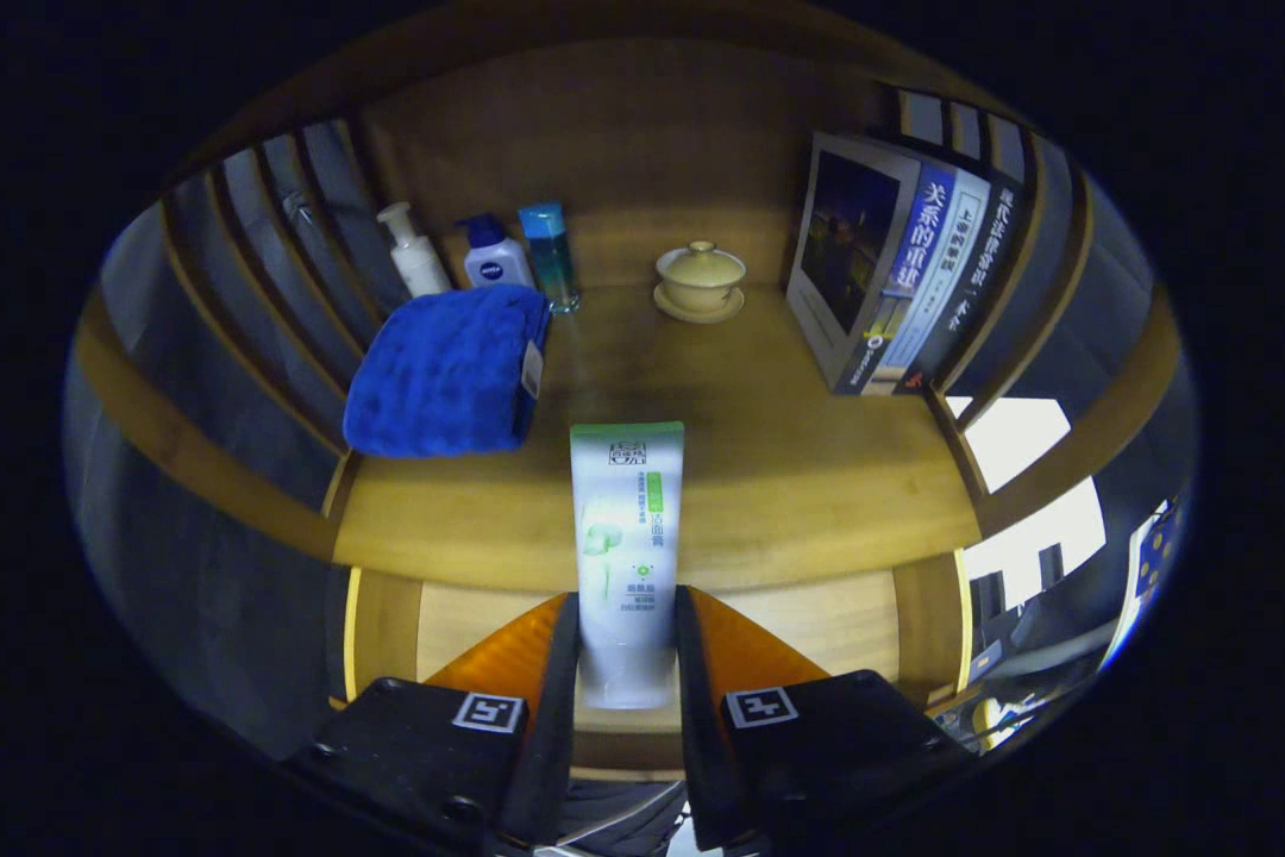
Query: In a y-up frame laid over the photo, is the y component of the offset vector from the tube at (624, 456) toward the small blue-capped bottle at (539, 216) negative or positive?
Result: Positive
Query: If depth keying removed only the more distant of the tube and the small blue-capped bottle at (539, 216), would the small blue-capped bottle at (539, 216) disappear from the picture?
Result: Yes
